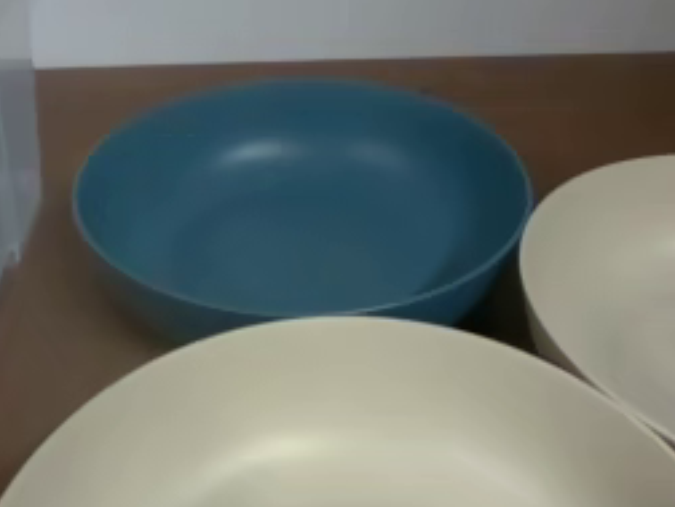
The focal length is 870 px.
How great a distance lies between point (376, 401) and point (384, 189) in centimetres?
17.6

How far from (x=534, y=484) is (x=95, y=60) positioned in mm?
446

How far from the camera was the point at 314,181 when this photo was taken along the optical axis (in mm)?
469

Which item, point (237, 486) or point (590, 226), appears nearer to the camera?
point (237, 486)

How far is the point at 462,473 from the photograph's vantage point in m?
0.298

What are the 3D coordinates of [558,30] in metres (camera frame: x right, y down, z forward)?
(0.154, -0.156, 0.608)

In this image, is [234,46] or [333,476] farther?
[234,46]

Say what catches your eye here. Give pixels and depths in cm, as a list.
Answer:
- cream bowl [336,492]: 29.8 cm

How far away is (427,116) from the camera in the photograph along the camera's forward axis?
0.445 metres

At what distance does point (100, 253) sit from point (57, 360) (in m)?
0.056

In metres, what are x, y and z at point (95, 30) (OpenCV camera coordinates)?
(-0.171, -0.156, 0.589)

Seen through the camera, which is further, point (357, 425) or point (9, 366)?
point (9, 366)

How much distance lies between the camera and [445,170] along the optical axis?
0.437 meters

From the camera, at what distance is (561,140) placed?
520 millimetres

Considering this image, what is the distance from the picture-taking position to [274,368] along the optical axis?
0.296 metres

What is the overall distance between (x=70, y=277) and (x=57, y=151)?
0.410ft

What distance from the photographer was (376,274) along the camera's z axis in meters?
0.405

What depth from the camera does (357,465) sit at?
0.302 meters
